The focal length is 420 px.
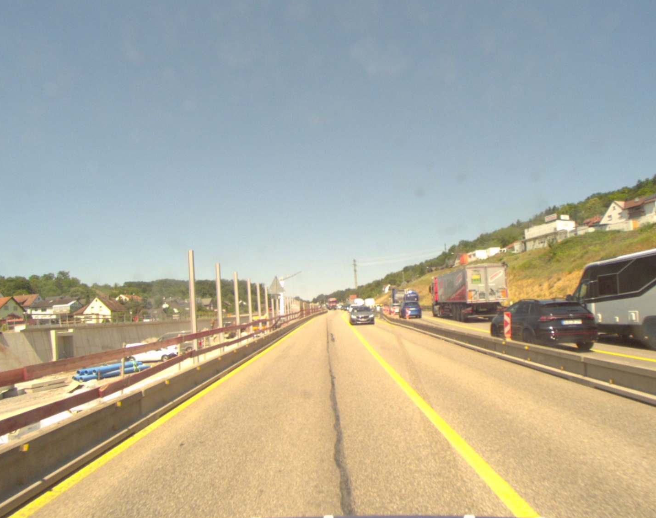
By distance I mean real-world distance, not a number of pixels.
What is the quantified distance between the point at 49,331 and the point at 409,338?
38414 millimetres

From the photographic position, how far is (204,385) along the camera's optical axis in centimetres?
828

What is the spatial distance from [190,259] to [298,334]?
24.9 ft

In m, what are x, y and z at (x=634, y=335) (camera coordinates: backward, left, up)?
(-11.49, -8.61, -2.17)

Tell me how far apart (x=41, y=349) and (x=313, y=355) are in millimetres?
37261

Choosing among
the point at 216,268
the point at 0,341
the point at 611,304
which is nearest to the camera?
the point at 611,304

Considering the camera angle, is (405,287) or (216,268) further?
(405,287)

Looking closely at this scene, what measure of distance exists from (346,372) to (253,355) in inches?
175

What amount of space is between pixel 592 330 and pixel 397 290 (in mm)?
63007

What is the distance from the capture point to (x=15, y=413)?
673 inches

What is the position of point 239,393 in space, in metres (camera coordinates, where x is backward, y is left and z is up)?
(-7.99, 1.73, -2.67)

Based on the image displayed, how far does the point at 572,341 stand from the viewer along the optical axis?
982cm

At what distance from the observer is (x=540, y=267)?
47.6 m

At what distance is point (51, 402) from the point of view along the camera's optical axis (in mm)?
19251

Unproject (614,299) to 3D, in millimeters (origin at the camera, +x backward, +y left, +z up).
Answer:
(-12372, -8584, -1232)

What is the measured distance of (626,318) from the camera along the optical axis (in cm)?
1180

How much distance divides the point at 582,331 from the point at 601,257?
28428 mm

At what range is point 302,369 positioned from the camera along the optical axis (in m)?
10.8

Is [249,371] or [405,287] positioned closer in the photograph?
[249,371]

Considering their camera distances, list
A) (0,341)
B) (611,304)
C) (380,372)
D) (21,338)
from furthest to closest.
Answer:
(21,338), (0,341), (611,304), (380,372)

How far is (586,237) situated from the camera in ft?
156

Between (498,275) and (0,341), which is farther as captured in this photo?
(0,341)

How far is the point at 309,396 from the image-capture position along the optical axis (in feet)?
24.3
